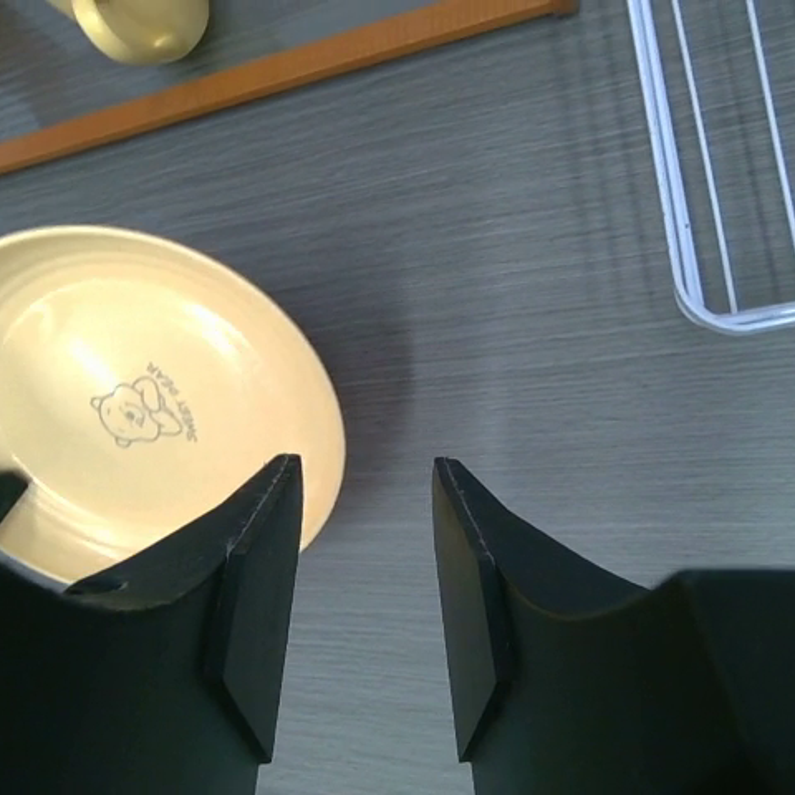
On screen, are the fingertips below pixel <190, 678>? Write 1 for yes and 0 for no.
0
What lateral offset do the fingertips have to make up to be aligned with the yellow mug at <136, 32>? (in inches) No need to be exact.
Left 6 inches
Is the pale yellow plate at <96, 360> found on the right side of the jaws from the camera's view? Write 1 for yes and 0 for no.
0
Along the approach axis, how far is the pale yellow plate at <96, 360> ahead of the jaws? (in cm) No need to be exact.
12 centimeters
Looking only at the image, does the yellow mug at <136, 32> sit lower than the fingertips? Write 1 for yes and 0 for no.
0
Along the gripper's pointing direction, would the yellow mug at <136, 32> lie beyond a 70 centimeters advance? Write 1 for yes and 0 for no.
0
